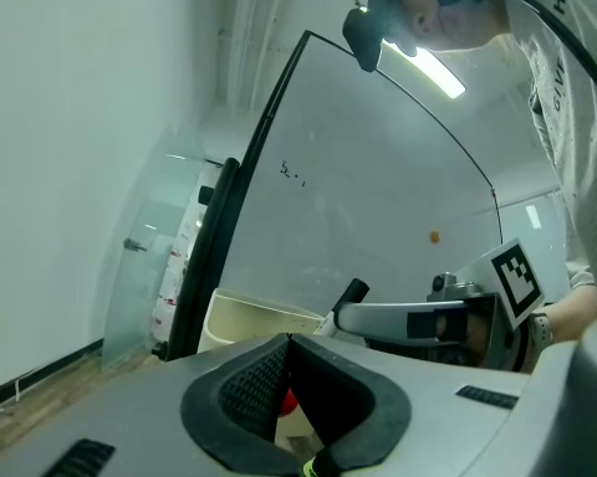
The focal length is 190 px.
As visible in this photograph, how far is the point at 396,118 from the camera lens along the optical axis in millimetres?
464

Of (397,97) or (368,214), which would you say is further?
(397,97)

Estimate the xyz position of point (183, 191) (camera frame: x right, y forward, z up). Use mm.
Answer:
(-1423, 2071, 592)

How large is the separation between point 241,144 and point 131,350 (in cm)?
290.6

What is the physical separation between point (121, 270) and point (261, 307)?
1.800 m

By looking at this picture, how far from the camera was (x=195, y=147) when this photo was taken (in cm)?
210.0

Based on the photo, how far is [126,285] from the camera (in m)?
1.277

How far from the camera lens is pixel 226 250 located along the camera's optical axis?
0.742ft

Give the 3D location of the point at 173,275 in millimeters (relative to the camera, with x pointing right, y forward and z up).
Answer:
(-1577, 2067, -460)

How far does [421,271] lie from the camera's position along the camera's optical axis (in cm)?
37.1

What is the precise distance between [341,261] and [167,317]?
8.016ft

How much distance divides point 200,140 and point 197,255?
107.70 inches

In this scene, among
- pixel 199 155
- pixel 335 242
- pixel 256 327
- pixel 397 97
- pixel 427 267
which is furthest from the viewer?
pixel 199 155

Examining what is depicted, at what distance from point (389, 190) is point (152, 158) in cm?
195.6

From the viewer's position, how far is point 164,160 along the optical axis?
1.584m

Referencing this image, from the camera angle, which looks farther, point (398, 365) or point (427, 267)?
point (427, 267)

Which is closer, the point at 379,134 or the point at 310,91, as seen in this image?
the point at 310,91

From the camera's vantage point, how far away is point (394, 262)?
13.38 inches

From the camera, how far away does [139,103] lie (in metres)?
0.999

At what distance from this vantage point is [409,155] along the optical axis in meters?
0.444

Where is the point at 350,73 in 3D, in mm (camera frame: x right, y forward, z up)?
(153, 434, 474)

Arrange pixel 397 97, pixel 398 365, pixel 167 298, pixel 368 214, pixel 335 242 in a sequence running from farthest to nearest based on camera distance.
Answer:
pixel 167 298 > pixel 397 97 > pixel 368 214 > pixel 335 242 > pixel 398 365

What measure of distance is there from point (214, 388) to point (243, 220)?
0.213 meters
